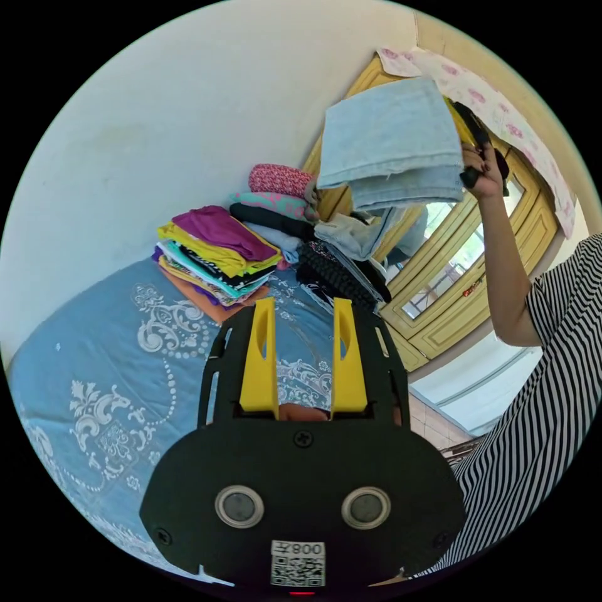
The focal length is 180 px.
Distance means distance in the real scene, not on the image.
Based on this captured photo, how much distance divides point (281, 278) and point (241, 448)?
999 millimetres

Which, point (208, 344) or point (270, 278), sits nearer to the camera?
point (208, 344)

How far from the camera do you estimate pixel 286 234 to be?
0.929 meters

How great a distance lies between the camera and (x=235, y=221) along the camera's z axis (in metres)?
0.777

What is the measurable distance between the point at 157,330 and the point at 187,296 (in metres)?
0.187

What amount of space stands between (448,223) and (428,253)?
28.4 cm

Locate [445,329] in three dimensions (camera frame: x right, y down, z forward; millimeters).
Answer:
(1400, 219, 1400)

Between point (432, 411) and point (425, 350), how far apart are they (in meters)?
1.088

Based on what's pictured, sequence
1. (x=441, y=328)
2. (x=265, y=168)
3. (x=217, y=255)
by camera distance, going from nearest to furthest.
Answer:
(x=217, y=255), (x=265, y=168), (x=441, y=328)

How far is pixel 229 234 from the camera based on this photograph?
23.20 inches

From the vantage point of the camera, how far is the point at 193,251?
1.926ft

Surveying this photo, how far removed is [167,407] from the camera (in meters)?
0.376

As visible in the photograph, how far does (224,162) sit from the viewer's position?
65.2 centimetres

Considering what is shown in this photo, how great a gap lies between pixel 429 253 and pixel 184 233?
156.7cm

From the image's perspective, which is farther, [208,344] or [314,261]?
[314,261]

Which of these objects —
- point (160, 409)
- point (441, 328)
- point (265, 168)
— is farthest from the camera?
point (441, 328)

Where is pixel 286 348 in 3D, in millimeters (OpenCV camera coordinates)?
(-72, 171, 726)

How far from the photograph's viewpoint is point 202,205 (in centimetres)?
74.5

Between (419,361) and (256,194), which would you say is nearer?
(256,194)

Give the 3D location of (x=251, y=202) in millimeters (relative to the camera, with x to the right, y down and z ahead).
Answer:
(-289, -587, 865)

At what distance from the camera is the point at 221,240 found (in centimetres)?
55.5

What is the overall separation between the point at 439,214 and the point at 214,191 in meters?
1.484

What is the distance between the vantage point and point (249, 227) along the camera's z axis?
91.6 centimetres
